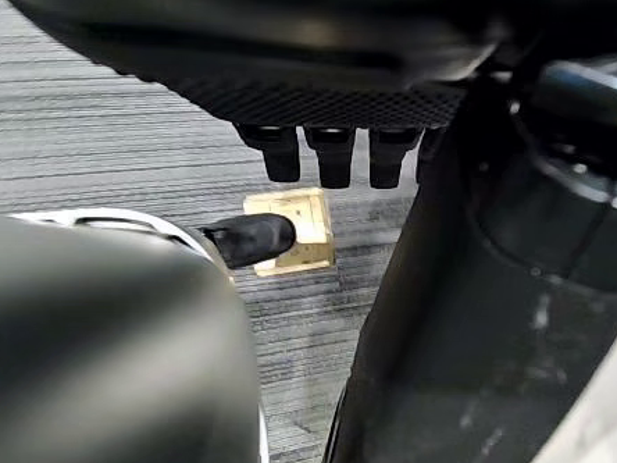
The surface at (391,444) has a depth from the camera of 3 in.
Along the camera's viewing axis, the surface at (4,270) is 4 in out.
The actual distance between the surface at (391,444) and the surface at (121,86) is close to 26 in.
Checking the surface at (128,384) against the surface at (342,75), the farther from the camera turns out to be the surface at (128,384).
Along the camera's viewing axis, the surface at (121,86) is 25 in out.
